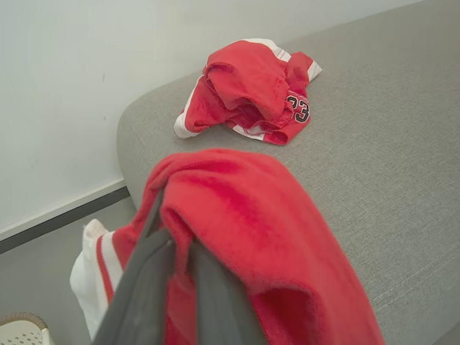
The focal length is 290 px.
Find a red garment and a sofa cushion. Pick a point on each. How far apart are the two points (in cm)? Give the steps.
Red garment: pixel (250, 92), depth ≈ 31.4 cm
Sofa cushion: pixel (434, 127), depth ≈ 31.1 cm
Difference across the image ≈ 20.8 cm
Depth difference = 31.4 - 31.1 = 0.3 cm
Total distance = sqrt(difference across the image^2 + depth difference^2) = sqrt(20.8^2 + 0.3^2) = 20.8 cm
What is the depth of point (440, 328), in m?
0.251
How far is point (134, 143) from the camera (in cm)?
50.4
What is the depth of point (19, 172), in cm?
69.8
